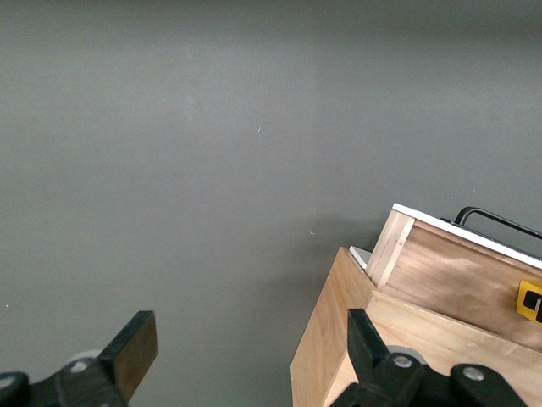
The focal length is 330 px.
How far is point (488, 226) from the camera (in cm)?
58.6
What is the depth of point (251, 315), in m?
0.613
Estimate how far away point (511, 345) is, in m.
0.394
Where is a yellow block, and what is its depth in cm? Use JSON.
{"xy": [529, 297], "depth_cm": 44.1}
